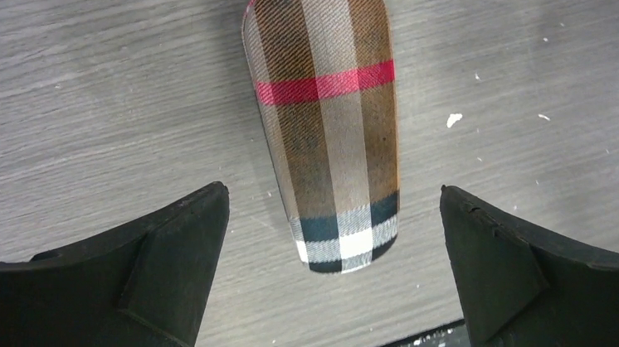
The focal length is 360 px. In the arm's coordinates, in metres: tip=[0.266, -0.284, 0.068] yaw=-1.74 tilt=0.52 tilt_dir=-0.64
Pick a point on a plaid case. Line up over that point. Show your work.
Plaid case: pixel (316, 31)
Where the gripper would land: (325, 176)
Offset right in the image ≈ -0.003 m
Offset up in the image ≈ 0.062 m
Image right, in the arm's axes = (cos(yaw), sin(yaw)) = (cos(-1.74), sin(-1.74)) = (-0.168, -0.986)
Image up, in the arm's axes = (-sin(yaw), cos(yaw)) = (0.986, -0.168)
Move = offset right · image right + offset up · image up = -0.003 · (-0.168, -0.986) + 0.062 · (0.986, -0.168) = (0.062, -0.007) m
New position = tip + move = (0.266, -0.284) + (0.062, -0.007) = (0.328, -0.291) m
Length of the move = √(0.062² + (-0.007)²) = 0.062 m
Already lined up (within 0.02 m)? 0.062 ≥ 0.02, so no
